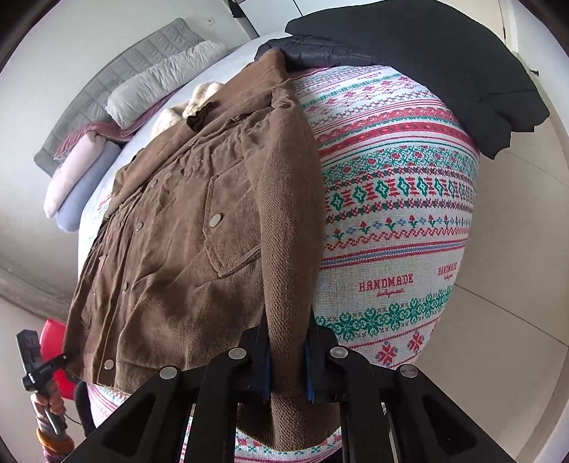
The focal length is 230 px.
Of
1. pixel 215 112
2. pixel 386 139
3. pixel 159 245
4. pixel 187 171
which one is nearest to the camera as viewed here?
pixel 386 139

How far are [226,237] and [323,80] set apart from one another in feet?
1.091

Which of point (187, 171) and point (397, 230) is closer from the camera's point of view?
point (397, 230)

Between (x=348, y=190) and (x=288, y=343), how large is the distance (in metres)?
0.122

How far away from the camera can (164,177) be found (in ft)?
1.203

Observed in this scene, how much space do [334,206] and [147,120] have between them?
5.082 feet

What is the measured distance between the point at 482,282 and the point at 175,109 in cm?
97.6

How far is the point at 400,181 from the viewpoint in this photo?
0.508 feet

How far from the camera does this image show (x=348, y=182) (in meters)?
0.171

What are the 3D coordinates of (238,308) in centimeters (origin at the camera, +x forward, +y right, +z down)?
(14.0, -3.0, 5.0)

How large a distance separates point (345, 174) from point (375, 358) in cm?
14.0

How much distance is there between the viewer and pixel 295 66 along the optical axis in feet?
1.310

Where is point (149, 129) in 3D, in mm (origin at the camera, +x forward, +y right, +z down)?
(900, -662, -517)

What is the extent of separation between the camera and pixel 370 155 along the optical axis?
0.577 feet

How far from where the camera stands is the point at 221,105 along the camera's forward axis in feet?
1.399

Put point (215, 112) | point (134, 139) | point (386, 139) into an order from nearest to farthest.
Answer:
point (386, 139)
point (215, 112)
point (134, 139)

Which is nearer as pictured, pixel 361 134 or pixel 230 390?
pixel 230 390

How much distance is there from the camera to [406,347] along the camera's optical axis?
0.123 meters

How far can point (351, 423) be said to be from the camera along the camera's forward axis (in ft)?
0.137

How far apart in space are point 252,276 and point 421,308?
121mm

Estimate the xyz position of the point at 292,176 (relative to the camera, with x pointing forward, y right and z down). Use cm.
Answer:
(13.7, 0.5, -3.4)

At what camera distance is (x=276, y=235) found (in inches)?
4.62

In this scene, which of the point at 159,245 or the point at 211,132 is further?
the point at 211,132
